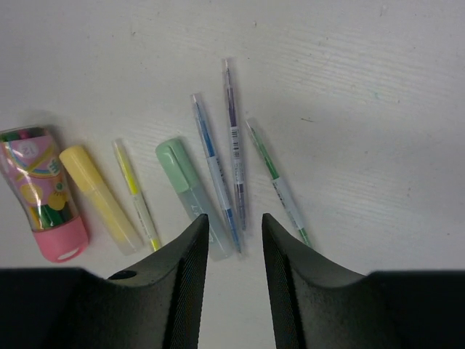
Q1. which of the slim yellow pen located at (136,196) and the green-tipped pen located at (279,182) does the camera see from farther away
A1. The slim yellow pen

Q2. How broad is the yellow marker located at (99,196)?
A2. 21mm

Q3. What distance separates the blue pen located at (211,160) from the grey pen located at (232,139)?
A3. 27mm

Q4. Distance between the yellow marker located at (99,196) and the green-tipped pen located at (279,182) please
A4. 170mm

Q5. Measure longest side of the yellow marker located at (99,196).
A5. 116mm

